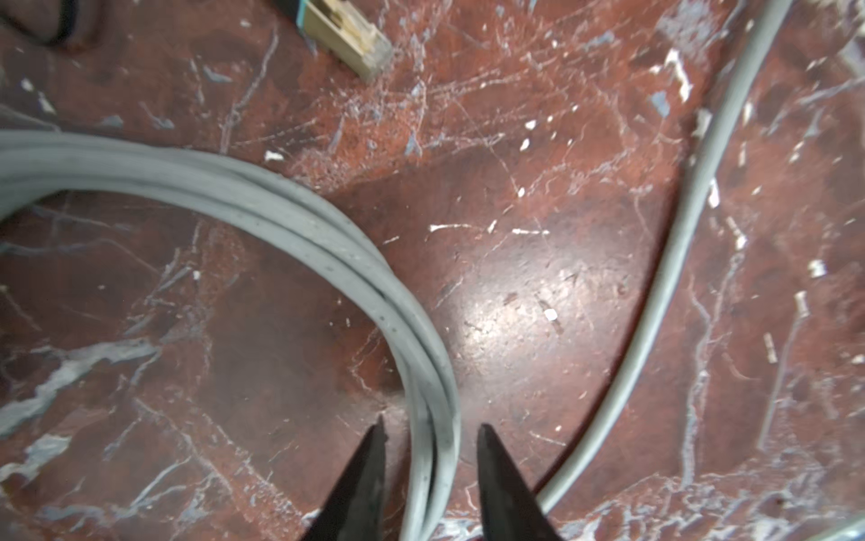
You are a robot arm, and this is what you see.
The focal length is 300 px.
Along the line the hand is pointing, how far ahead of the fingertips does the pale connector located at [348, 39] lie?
3.7 cm along the approach axis.
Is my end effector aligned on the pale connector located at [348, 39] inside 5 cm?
no
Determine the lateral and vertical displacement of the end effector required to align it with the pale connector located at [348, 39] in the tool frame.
Shift 2.1 cm left and 10.3 cm up.
